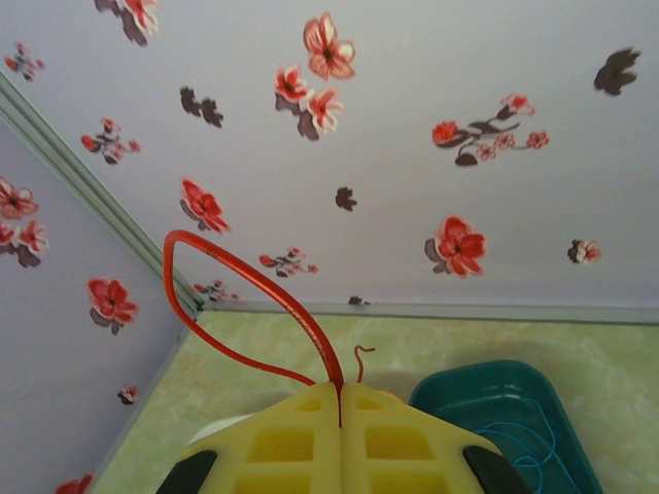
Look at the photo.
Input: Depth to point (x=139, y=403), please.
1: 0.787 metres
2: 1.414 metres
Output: 1
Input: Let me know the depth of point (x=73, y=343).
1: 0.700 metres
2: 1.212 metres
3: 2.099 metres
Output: 1
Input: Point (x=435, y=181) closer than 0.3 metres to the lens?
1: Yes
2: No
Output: 2
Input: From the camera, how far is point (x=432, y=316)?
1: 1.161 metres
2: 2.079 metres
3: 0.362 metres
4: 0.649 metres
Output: 4
